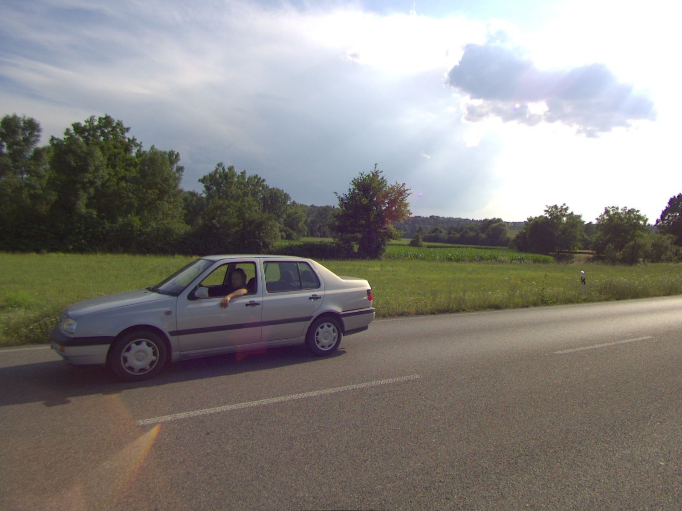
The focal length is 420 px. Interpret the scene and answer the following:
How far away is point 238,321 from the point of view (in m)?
5.57

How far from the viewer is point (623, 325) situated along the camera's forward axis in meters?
9.21

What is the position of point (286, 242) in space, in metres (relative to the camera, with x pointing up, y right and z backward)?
(1.20, -5.29, -40.84)

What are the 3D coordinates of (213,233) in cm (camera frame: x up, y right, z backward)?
(188, -1155, -3809)

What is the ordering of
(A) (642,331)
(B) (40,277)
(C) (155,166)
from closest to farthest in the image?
(A) (642,331)
(B) (40,277)
(C) (155,166)

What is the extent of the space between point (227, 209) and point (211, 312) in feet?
120

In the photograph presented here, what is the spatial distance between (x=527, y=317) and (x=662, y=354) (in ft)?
11.6

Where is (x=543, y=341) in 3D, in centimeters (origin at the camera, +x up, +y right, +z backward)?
(-145, 353, -727)

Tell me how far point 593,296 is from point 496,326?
347 inches

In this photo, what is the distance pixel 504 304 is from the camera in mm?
12473

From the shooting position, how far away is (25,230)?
33.8 m

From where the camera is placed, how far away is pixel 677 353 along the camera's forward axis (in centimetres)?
662

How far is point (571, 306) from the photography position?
12.4 m

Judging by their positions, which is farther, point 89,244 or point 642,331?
point 89,244

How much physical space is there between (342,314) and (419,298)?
5.80 m

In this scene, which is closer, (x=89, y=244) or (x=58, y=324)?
(x=58, y=324)

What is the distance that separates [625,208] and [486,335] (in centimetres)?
7853

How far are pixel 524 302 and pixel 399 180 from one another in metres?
31.5

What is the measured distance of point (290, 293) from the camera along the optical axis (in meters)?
5.84

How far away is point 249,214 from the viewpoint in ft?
130

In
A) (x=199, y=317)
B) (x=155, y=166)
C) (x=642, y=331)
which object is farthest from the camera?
(x=155, y=166)

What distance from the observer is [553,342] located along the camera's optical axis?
23.6ft

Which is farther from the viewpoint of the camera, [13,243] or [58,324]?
[13,243]
